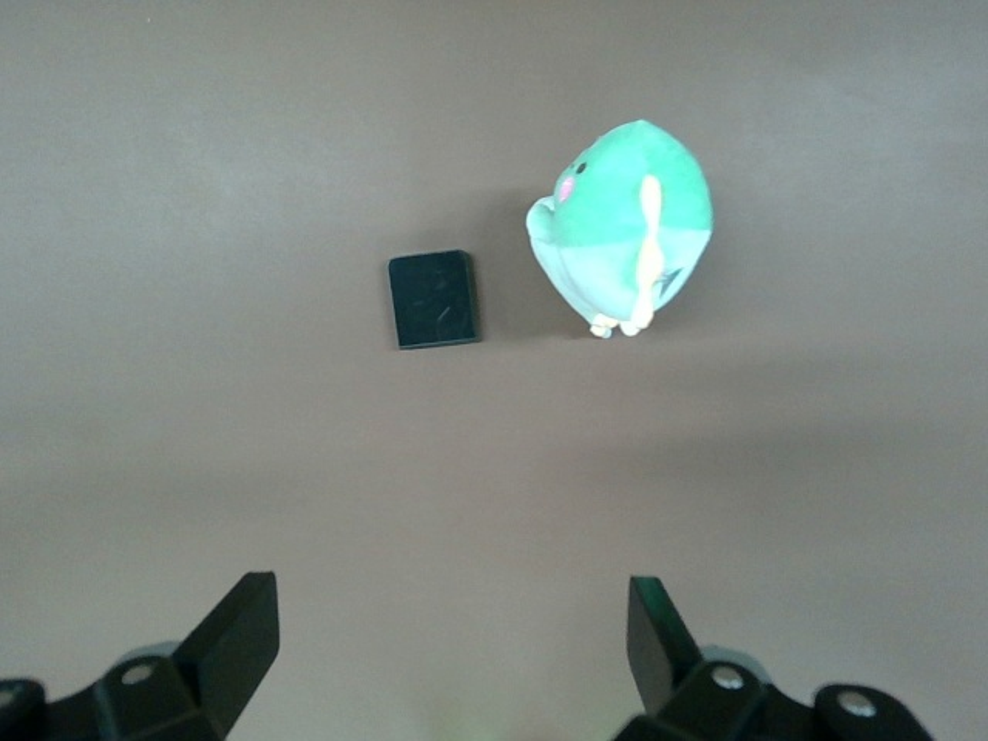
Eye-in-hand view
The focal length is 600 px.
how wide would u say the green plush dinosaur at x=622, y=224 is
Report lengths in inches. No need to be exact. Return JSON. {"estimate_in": 4}
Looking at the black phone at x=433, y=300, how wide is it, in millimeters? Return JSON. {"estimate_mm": 77}
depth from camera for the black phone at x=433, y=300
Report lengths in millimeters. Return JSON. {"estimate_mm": 542}
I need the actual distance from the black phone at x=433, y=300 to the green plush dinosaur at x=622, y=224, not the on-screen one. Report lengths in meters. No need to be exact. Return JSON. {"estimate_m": 0.22}
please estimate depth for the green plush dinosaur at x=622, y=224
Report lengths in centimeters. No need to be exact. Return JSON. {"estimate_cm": 37}
